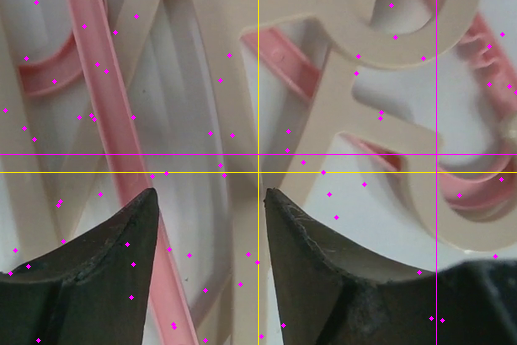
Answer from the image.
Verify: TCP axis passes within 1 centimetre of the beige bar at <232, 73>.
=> nope
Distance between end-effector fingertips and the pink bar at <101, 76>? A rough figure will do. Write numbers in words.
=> eight centimetres
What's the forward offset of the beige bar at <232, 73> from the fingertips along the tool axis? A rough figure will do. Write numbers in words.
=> six centimetres
